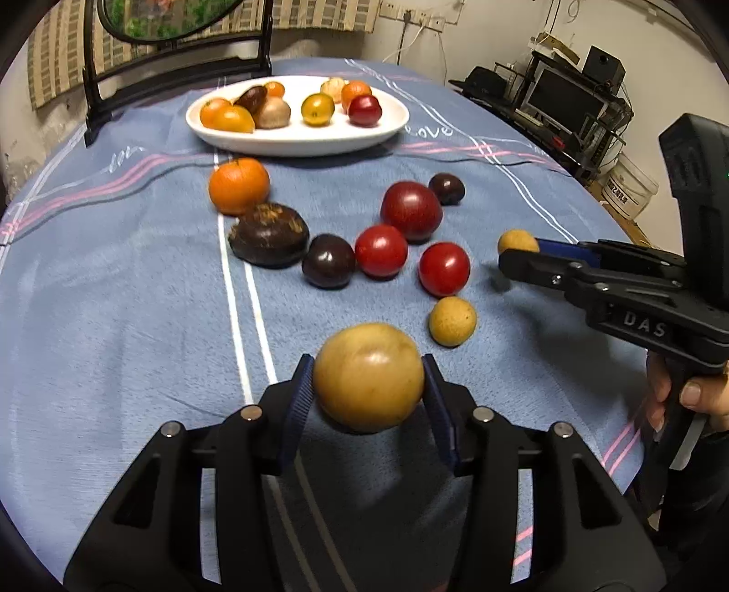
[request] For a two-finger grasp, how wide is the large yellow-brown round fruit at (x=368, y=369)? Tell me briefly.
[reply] Somewhere near 4.3 cm.
